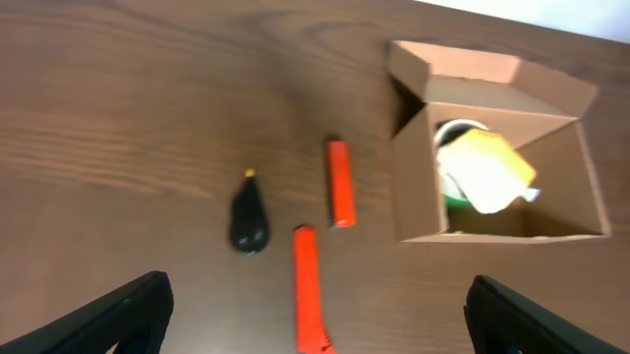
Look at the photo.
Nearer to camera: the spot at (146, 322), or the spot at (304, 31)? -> spot at (146, 322)
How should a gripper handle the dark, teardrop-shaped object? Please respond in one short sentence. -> It should be grasped gently across its wider, rounded part.
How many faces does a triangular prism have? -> Five faces
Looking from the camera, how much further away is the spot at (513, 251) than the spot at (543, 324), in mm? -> 348
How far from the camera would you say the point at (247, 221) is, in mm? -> 338
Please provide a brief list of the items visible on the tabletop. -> Open cardboard box with items inside, two red objects, black teardrop-shaped object
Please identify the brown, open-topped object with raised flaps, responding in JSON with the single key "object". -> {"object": "cardboard box"}
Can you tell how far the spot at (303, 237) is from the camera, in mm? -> 358
